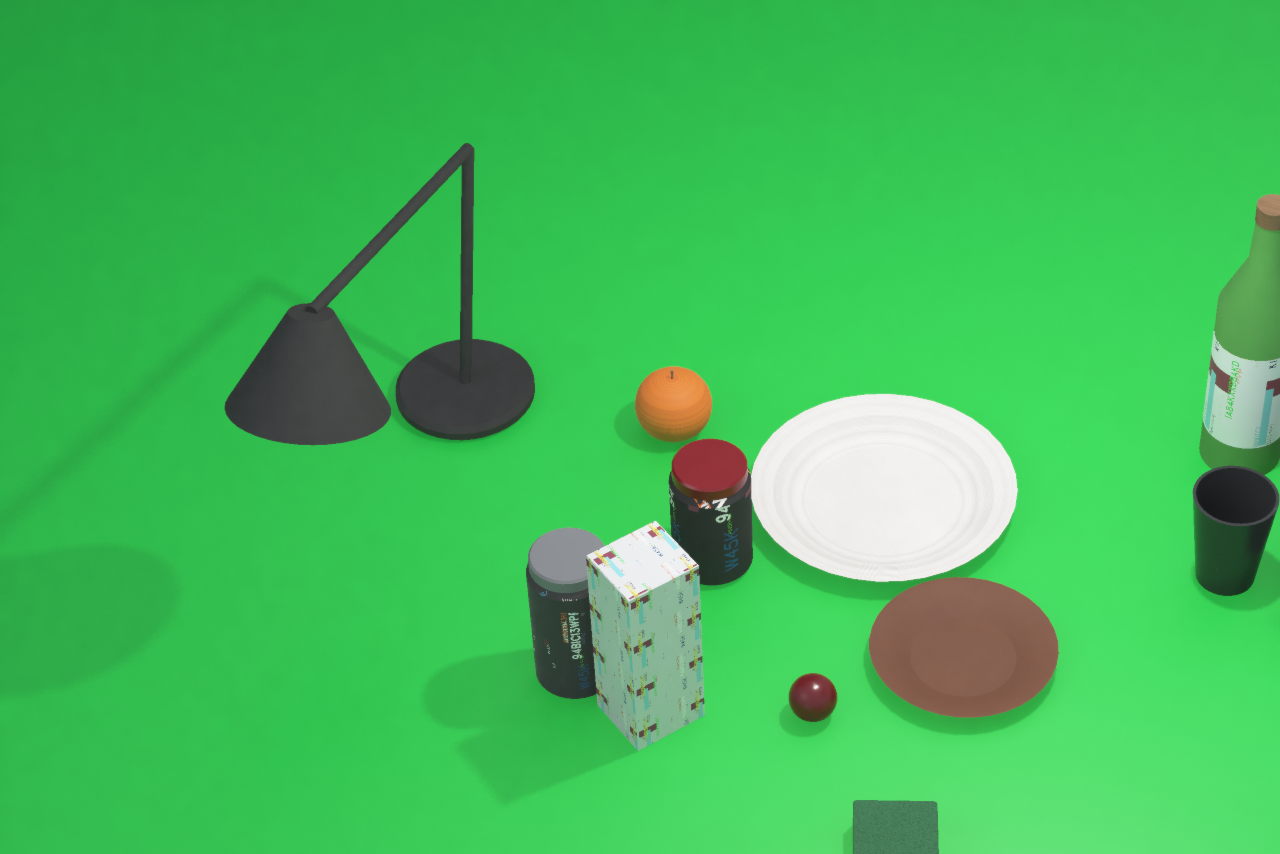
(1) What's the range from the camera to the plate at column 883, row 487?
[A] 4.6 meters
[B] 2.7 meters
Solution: B
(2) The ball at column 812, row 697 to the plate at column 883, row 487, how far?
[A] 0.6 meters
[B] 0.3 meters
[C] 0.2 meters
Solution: B
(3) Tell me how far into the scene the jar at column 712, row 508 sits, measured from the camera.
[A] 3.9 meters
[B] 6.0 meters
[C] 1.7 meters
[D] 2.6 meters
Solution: D
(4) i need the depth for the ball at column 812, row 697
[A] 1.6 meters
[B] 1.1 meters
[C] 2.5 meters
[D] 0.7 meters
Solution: C
